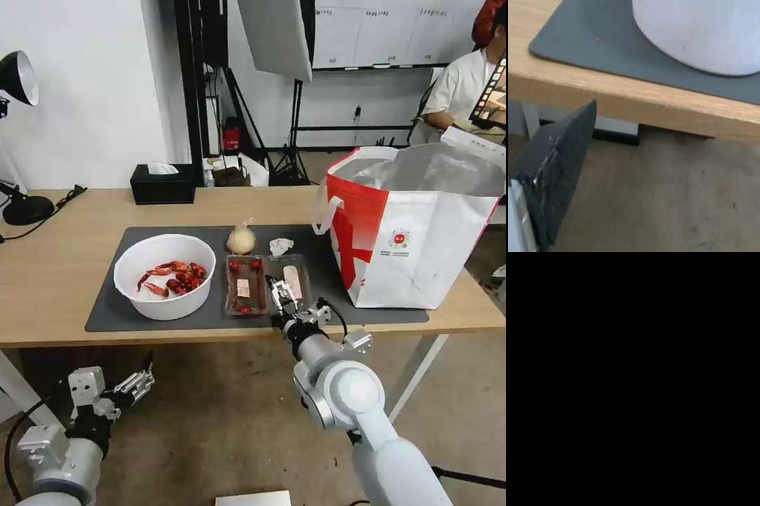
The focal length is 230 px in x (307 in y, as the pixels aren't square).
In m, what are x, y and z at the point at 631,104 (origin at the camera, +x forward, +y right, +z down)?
(0.225, -0.002, -0.016)

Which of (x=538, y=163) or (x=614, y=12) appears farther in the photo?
(x=614, y=12)

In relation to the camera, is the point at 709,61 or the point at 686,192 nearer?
the point at 709,61

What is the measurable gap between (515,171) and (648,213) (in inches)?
35.98

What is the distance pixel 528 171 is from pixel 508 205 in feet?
0.037

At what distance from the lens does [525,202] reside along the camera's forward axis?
0.264 ft

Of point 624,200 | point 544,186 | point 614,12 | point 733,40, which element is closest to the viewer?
point 544,186

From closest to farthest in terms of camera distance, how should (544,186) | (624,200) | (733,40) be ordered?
(544,186)
(733,40)
(624,200)

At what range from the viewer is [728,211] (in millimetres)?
976

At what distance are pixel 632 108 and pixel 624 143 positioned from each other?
3.169ft

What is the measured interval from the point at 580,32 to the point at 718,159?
1.054 metres

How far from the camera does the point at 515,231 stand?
0.228ft

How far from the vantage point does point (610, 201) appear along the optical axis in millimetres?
987

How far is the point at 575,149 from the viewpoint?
10.7cm

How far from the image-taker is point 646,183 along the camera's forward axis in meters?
1.047

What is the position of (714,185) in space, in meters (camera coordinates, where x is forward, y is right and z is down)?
(1.058, 0.387, 0.214)

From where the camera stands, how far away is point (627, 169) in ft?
3.583

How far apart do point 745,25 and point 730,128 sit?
0.076 meters

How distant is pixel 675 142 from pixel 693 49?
1.004 metres

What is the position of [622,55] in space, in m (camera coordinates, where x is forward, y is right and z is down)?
(0.248, -0.011, -0.056)

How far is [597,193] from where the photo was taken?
3.310 ft

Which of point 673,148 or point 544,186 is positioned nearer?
point 544,186

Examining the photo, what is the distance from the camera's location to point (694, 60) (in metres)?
0.232
